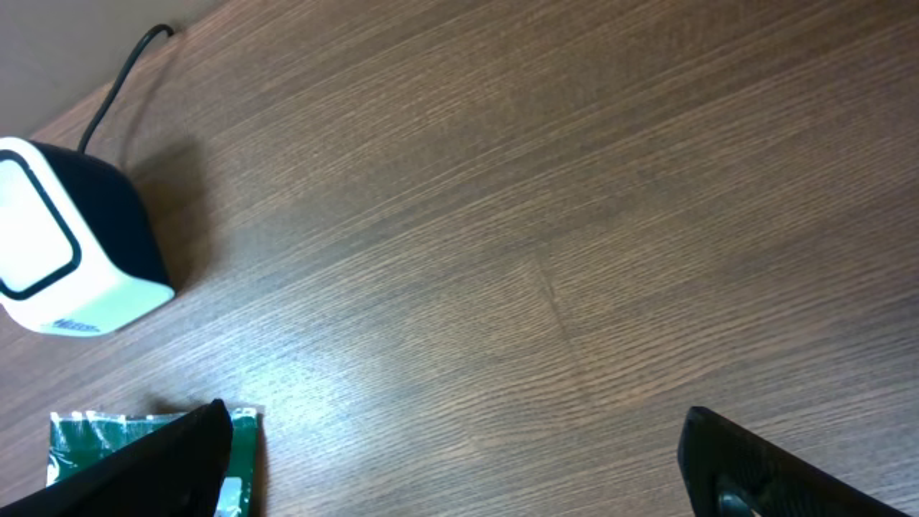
Prompt: Which way, and how far, should the hand shift sideways to be centered on the green-and-white plastic packet at (91, 432) (inches)? Tell me briefly.
Response: I'd say 11.1 inches to the left.

Prompt: How far does the arm still need to advance before the fingertips are even with the green-and-white plastic packet at (91, 432) (inches)? Tell me briefly.
Response: 7.7 inches forward.

Prompt: vertical distance from gripper axis to the green-and-white plastic packet at (91, 432) (tool frame) (inches)? Tell me briefly.
Response: A correction of 7.9 inches down.

